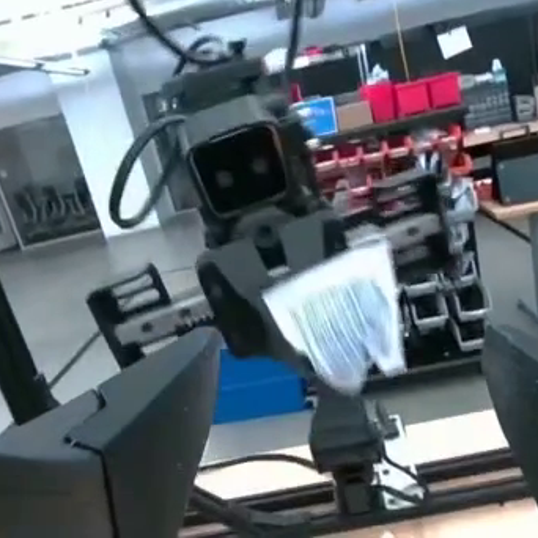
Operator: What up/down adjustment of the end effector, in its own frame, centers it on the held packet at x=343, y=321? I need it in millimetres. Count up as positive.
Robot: -32
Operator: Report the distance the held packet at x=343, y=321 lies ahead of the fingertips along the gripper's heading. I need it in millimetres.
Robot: 72
